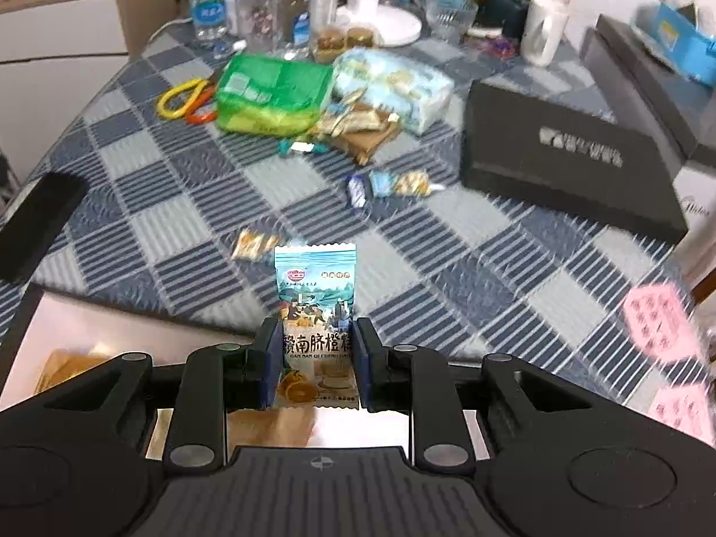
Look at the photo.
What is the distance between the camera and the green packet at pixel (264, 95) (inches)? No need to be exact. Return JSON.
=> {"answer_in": 20}
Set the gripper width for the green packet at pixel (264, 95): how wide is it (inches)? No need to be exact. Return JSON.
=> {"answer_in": 5}
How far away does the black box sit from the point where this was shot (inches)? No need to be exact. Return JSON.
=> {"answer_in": 19}
